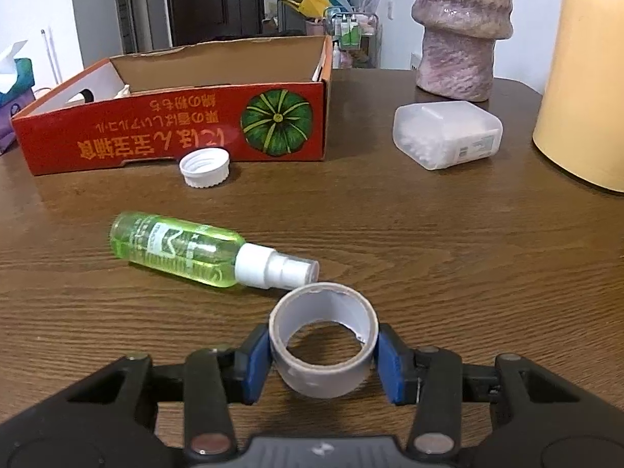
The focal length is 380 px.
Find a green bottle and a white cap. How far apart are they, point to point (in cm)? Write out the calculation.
Green bottle: pixel (201, 253), depth ≈ 19.4 cm
White cap: pixel (261, 266), depth ≈ 19.2 cm
Gap in the image plane ≈ 3.3 cm
Depth gap = 19.4 - 19.2 = 0.2 cm
Distance = √(gap in the image plane² + depth gap²) = √(3.3² + 0.2²) = 3.3 cm
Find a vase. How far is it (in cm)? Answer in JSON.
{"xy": [463, 6], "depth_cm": 37.7}
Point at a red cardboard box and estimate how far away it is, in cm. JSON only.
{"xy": [256, 98], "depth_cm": 28.6}
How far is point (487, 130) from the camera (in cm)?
31.1
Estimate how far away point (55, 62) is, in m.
2.071
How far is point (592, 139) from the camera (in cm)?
29.2
